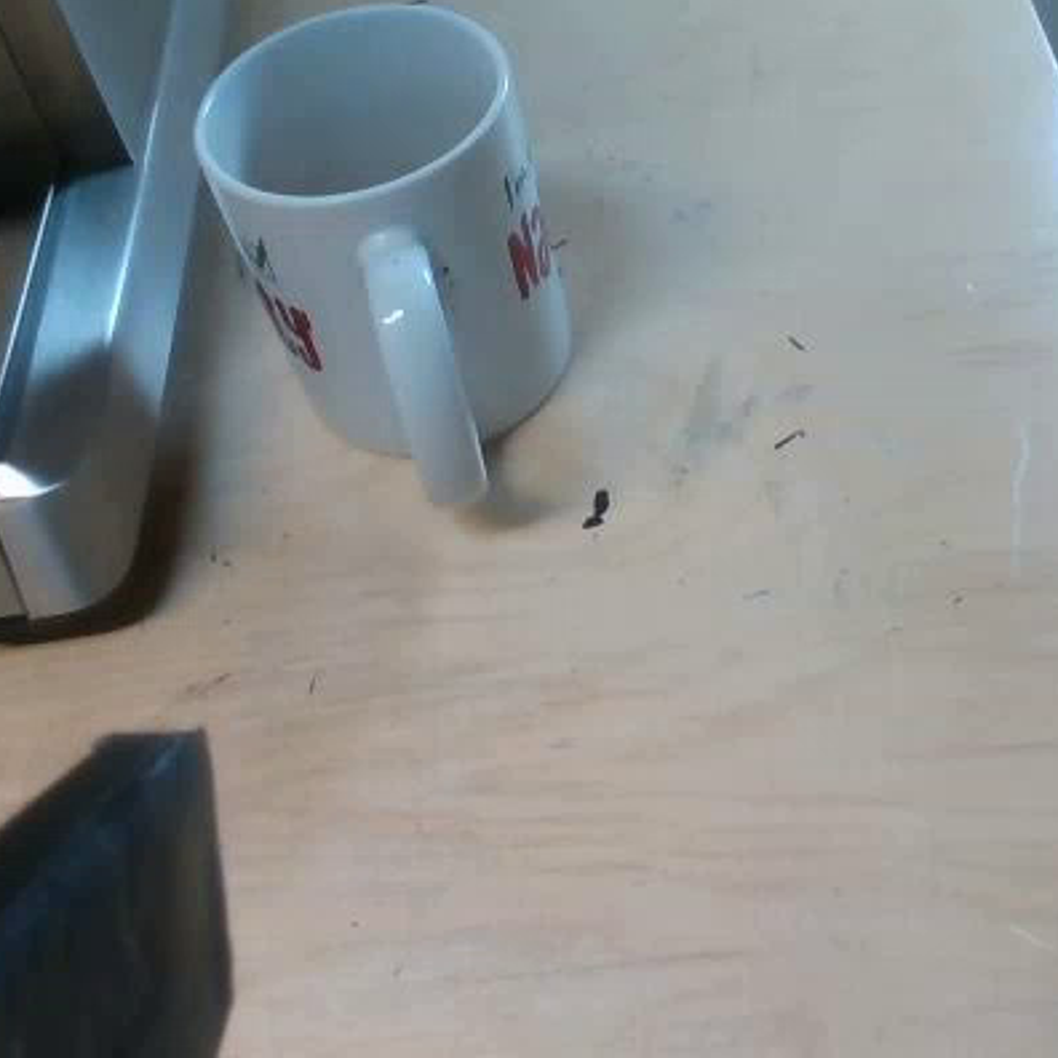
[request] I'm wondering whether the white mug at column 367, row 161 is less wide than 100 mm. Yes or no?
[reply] Yes.
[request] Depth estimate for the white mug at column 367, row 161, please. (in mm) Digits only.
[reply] 470
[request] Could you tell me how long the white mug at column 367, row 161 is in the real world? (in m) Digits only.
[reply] 0.122
